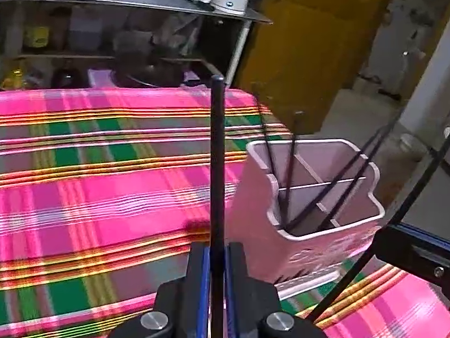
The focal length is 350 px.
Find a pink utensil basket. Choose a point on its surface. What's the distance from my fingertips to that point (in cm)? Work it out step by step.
Where the fingertips would meet: at (218, 252), depth: about 13.1 cm
Pink utensil basket: at (278, 255), depth: about 29.6 cm
Forward = object depth - fingertip depth = 29.6 - 13.1 = 16.5 cm
Right of the fingertips: about 5.2 cm
Down from the fingertips: about 4.8 cm
Straight-line distance = sqrt(forward^2 + right^2 + down^2) = sqrt(16.5^2 + 5.2^2 + 4.8^2) = 18.0 cm
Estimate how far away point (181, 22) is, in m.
1.531
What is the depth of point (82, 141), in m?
0.465
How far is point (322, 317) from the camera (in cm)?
34.6
